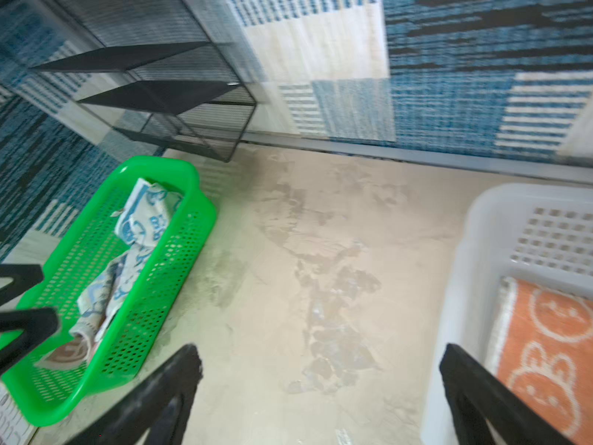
offset from gripper axis to the orange towel seen at (x=585, y=366) ... Right: 23 cm and down: 11 cm
tool tip to the orange towel seen at (x=585, y=366) along axis ... 7 cm
